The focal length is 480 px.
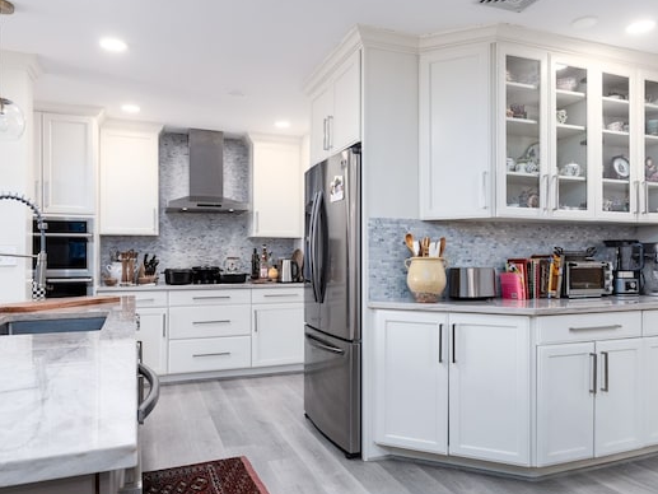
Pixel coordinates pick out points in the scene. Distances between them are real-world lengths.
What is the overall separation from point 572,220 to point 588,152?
0.45 meters

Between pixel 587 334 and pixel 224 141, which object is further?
pixel 224 141

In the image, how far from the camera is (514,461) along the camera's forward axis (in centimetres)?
236

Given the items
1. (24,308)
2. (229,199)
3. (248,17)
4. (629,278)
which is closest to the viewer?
(24,308)

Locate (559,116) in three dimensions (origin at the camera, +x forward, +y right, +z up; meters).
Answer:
(3.02, 1.45, 0.82)

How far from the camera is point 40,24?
2.79 m

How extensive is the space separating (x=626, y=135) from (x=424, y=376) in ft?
6.93

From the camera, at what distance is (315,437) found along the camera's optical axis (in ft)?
10.0

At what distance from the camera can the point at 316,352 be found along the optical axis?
3211 mm

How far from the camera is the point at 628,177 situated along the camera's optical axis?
124 inches

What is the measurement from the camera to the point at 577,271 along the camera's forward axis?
3.08 m

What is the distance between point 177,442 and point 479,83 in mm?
2816

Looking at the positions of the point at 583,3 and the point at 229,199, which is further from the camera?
the point at 229,199

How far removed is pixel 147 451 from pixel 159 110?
2.86m

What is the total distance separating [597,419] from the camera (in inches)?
97.2

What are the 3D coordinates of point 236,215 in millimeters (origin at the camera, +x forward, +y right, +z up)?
(5289, -1005, 337)

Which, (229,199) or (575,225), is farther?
(229,199)

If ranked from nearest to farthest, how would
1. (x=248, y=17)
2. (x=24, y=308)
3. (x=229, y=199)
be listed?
(x=24, y=308), (x=248, y=17), (x=229, y=199)

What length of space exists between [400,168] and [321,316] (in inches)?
41.7

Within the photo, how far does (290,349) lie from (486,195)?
272 centimetres

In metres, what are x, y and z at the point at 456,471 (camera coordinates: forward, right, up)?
(2.53, 0.67, -1.19)

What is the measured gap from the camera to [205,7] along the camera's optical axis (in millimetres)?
2585

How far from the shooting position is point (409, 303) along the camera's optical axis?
104 inches
